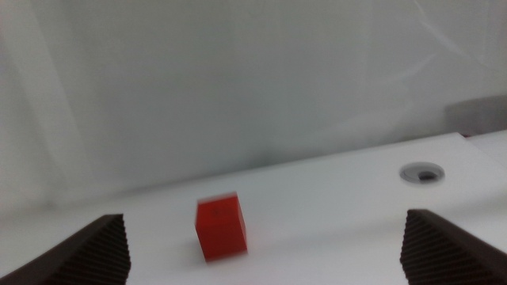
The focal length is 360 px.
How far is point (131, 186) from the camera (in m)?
0.616
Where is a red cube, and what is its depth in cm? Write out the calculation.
Pixel: (223, 226)
Opposite edges: (213, 197), (227, 256)
Span in the image = sqrt((227 - 213)**2 + (256 - 197)**2) = 61 px
Physical span ~ 7.0 cm
Distance from the camera = focal length * physical span / span in the image = 360 * 7.0 / 61 = 41.3 cm
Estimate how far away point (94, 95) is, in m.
0.558
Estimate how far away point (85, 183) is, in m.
0.613
